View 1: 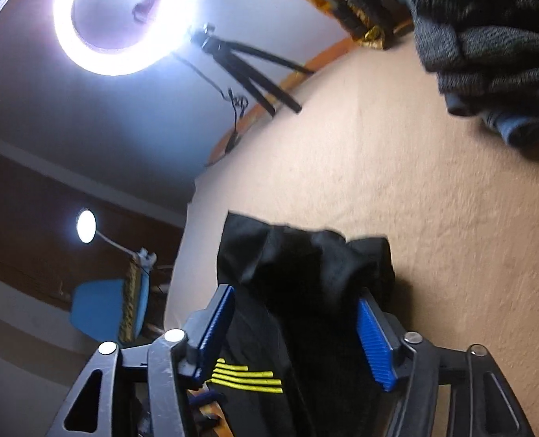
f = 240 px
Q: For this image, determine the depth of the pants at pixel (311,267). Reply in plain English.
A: Measured from the camera, the pants at pixel (311,267) are 12.2 centimeters away.
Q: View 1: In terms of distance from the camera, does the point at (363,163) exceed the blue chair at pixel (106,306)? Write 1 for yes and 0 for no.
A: 0
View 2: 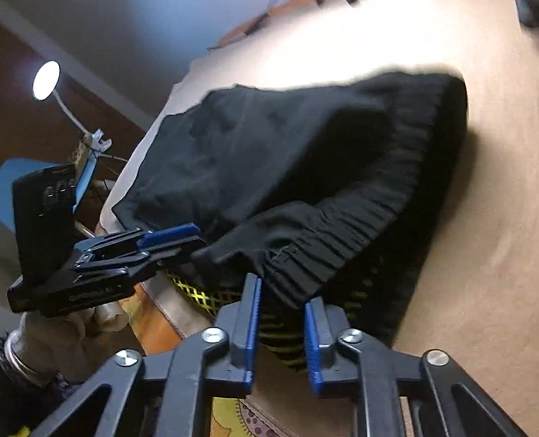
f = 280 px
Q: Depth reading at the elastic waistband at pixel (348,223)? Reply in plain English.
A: Seen from the camera, the elastic waistband at pixel (348,223) lies at a depth of 12.8 centimeters.
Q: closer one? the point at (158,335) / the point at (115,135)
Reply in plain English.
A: Looking at the point at (158,335) and the point at (115,135), the camera sits closer to the point at (158,335).
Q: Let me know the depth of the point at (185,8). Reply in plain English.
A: The distance between the camera and the point at (185,8) comes out to 64.2 centimeters.
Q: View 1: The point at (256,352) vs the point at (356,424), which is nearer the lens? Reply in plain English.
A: Between the point at (356,424) and the point at (256,352), the nearer to the camera turns out to be the point at (356,424).
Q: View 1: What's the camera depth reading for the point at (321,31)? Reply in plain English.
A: From where the picture was taken, the point at (321,31) is about 31.9 centimeters away.
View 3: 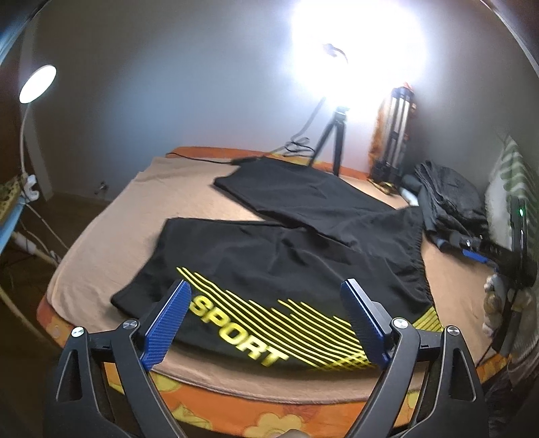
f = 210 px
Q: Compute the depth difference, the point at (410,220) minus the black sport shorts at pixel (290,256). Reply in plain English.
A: Depth-wise, the point at (410,220) exceeds the black sport shorts at pixel (290,256) by 7.1 centimeters.
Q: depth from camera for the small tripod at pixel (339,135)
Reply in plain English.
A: From where the picture was taken, the small tripod at pixel (339,135) is about 43.8 centimeters away.
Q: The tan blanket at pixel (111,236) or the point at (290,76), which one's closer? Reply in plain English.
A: Out of the point at (290,76) and the tan blanket at pixel (111,236), closest to the camera is the tan blanket at pixel (111,236).
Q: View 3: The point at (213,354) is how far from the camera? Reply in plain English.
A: In camera coordinates, the point at (213,354) has a depth of 18.8 centimeters.
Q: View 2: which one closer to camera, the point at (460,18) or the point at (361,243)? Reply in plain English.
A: Measured from the camera, the closer of the point at (460,18) and the point at (361,243) is the point at (361,243).
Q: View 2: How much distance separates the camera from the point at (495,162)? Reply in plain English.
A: The estimated depth of the point at (495,162) from the camera is 12.1 centimeters.
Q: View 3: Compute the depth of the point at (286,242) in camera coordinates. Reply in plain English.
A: From where the picture was taken, the point at (286,242) is about 31.6 centimeters away.
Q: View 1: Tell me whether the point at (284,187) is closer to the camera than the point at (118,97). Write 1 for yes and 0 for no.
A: 1
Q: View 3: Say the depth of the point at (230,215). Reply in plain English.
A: The camera sees the point at (230,215) at a depth of 37.2 centimeters.
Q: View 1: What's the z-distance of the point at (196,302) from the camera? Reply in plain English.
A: The camera is separated from the point at (196,302) by 43.7 centimeters.
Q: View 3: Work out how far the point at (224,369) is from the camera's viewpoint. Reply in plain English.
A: The estimated depth of the point at (224,369) from the camera is 18.0 centimeters.
